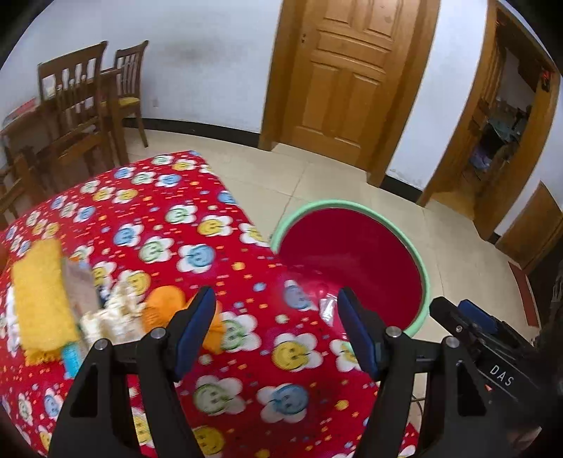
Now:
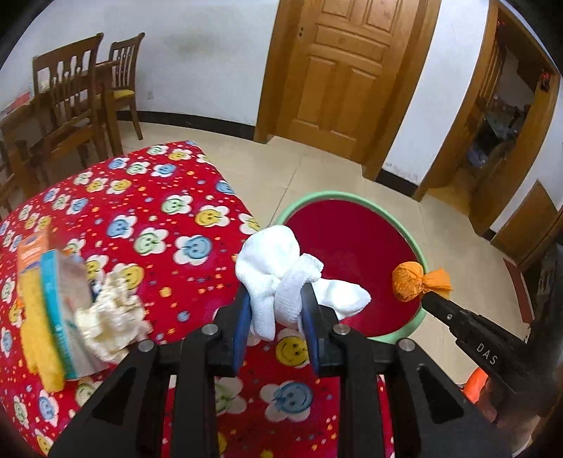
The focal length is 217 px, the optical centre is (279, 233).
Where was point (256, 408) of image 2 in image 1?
[253, 409]
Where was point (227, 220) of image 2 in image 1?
[228, 229]
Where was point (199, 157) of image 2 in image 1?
[202, 167]
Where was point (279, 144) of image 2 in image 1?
[284, 151]
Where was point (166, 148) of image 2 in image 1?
[171, 158]
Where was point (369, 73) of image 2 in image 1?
[372, 79]
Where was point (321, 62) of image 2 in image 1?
[324, 68]
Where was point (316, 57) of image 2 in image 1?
[318, 64]
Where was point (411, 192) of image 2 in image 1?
[415, 197]
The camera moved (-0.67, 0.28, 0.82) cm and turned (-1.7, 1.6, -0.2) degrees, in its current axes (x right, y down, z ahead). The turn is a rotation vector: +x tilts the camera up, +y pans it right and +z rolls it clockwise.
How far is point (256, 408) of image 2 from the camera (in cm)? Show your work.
In image 1: (253, 409)
Lens distortion: too large to triangulate
Estimated depth ≈ 11.5 cm
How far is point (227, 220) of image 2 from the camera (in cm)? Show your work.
In image 1: (228, 229)
Lens distortion: small
Corrected for the turn = (228, 229) rotated by (1.7, -1.6, 0.2) degrees = (222, 222)
Disparity in x = 222 - 227 = -5 px, too small to triangulate
Estimated depth ≈ 22.9 cm
